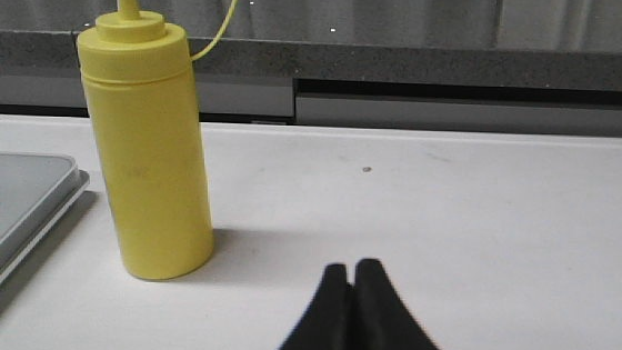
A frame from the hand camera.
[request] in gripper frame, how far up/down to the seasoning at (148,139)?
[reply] The gripper's vertical error to the seasoning at (148,139), expressed in its own frame, is 3.4 centimeters down.
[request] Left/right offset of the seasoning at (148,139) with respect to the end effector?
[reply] For the seasoning at (148,139): 12.4 centimeters to the left.
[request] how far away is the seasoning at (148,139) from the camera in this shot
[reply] It's roughly 32.2 centimeters from the lens.
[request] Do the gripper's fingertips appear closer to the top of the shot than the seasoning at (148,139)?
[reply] No.
